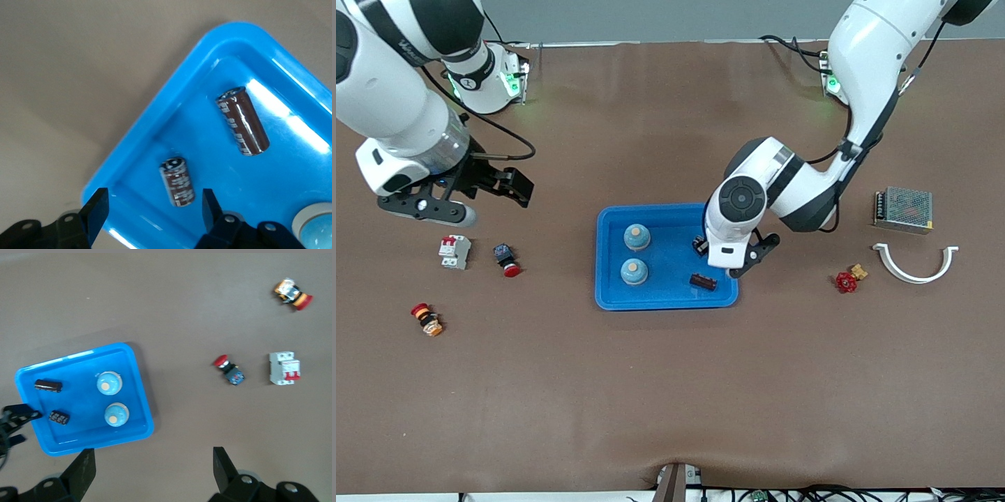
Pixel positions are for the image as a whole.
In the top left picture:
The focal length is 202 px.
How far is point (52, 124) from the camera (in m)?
0.238
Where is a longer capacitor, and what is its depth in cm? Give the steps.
Pixel: (242, 121)
Opposite edges: (228, 90), (259, 153)
Size in pixels = sqrt((259 - 228)^2 + (153 - 90)^2) = 70 px
Actual size: about 6.5 cm
Distance from the camera = focal length * actual size / size in pixels = 202 * 6.5 / 70 = 18.8 cm
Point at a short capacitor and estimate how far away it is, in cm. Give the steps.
Pixel: (177, 180)
Opposite edges: (170, 158), (185, 205)
Size in pixels = sqrt((185 - 170)^2 + (205 - 158)^2) = 49 px
Actual size: about 5.2 cm
Distance from the camera = focal length * actual size / size in pixels = 202 * 5.2 / 49 = 21.4 cm
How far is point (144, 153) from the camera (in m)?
0.230
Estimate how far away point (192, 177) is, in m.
0.233
